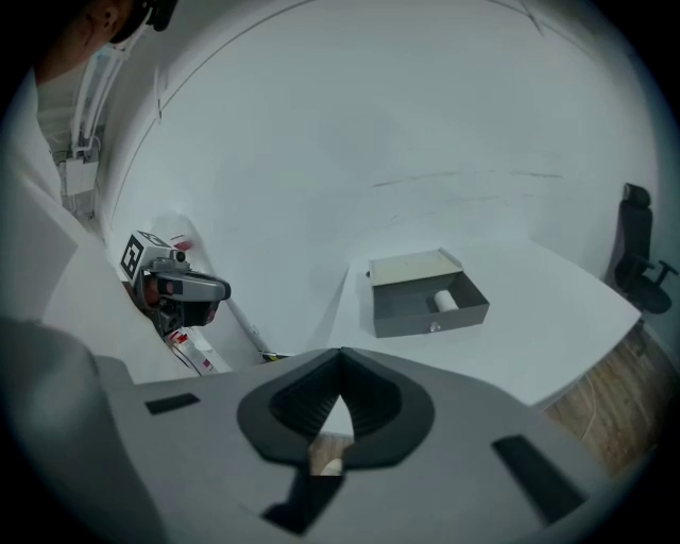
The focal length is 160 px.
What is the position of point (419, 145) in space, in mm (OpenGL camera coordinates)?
(268, 430, -428)

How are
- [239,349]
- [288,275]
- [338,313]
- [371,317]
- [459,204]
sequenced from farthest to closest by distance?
1. [239,349]
2. [288,275]
3. [459,204]
4. [338,313]
5. [371,317]

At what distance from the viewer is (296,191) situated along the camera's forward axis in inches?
22.44

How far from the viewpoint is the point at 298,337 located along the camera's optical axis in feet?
3.124

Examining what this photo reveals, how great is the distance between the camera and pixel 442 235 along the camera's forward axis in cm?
55.0

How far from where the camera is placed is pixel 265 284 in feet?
2.629

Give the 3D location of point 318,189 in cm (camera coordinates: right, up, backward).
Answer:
(-8.2, 30.5, -55.6)

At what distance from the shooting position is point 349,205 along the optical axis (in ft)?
1.856

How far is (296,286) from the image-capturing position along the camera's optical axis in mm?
769

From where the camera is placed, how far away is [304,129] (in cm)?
45.8

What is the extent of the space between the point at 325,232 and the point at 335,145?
1.068 feet

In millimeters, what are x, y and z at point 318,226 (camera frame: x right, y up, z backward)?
(-87, 177, -620)

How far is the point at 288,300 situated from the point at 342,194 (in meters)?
0.582

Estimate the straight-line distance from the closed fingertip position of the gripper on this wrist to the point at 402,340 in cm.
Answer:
23.4

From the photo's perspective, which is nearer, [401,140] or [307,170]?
[401,140]

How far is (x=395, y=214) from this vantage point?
1.806 ft

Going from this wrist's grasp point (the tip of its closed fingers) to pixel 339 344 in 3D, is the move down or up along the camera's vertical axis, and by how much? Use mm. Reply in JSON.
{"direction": "down", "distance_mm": 101}

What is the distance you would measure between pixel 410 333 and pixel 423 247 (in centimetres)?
41.4

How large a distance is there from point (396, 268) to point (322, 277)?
0.388 m

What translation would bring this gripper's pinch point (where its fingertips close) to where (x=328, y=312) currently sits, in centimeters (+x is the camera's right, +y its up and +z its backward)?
(-5.2, -16.3, -70.6)

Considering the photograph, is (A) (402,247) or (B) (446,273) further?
(A) (402,247)

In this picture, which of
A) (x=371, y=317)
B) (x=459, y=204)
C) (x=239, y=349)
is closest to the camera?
(x=371, y=317)

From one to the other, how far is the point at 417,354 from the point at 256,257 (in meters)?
0.763

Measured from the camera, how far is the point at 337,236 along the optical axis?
0.625 metres

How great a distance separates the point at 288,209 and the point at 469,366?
71.0cm

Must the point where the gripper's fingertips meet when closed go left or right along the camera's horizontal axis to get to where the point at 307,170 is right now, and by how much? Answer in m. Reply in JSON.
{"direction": "left", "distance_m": 0.113}

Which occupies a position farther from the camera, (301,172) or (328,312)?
(328,312)
